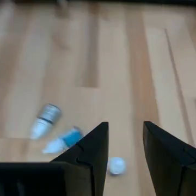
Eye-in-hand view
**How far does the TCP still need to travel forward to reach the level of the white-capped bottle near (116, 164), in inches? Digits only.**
2.1

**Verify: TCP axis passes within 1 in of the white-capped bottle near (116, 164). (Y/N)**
N

